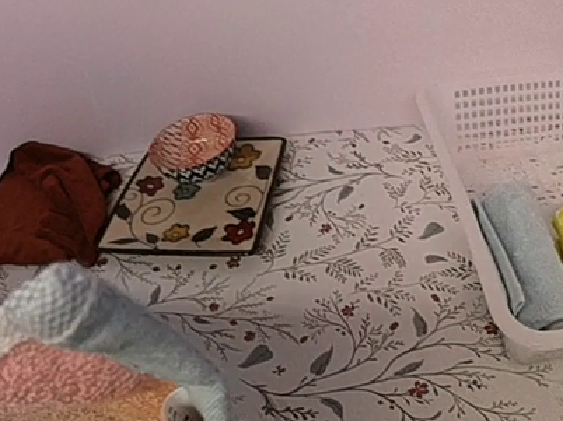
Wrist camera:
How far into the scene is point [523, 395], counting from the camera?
345 millimeters
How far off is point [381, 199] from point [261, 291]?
178 millimeters
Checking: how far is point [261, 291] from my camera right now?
481 millimeters
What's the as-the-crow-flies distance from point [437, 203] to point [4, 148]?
711 millimeters
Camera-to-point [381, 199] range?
545 millimeters
